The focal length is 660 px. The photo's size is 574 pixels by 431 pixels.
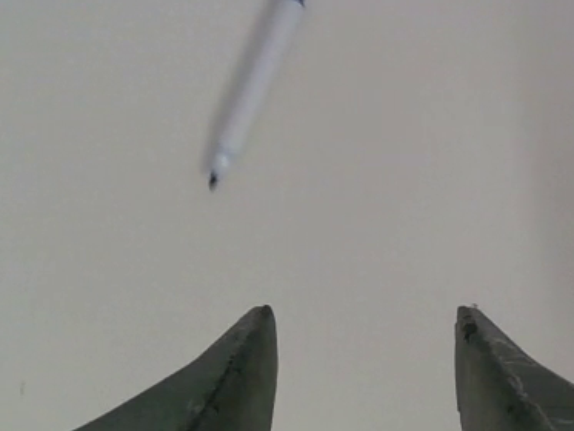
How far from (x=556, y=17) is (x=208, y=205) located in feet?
0.690

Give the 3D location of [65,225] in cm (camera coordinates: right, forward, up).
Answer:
(-7.8, 24.7, -0.4)

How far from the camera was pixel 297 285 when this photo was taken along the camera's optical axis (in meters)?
0.283

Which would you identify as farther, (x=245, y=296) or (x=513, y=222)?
(x=513, y=222)

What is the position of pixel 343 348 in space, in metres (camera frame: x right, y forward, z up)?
(0.026, 0.293, -0.060)

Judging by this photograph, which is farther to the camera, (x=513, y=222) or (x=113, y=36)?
(x=513, y=222)

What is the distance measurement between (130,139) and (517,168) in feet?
0.625

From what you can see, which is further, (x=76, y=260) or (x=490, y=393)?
(x=76, y=260)

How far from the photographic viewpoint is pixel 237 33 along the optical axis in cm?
26.9

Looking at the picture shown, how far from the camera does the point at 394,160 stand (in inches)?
11.79

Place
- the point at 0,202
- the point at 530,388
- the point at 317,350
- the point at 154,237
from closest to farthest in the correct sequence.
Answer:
the point at 530,388
the point at 0,202
the point at 154,237
the point at 317,350

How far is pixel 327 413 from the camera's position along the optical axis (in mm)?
291

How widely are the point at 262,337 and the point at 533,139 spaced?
0.252 m

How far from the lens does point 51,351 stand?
24.7 cm

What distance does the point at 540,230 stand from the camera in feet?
1.105

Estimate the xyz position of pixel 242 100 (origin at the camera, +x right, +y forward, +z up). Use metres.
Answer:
(-0.017, 0.269, 0.045)

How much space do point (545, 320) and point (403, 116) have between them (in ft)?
0.458

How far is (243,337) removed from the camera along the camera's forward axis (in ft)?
0.400

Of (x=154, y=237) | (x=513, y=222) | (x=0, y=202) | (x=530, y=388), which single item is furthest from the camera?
(x=513, y=222)

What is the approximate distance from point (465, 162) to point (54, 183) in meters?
0.183

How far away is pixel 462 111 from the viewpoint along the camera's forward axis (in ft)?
1.029

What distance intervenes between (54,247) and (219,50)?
3.79 inches

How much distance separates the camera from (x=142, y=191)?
0.843 ft
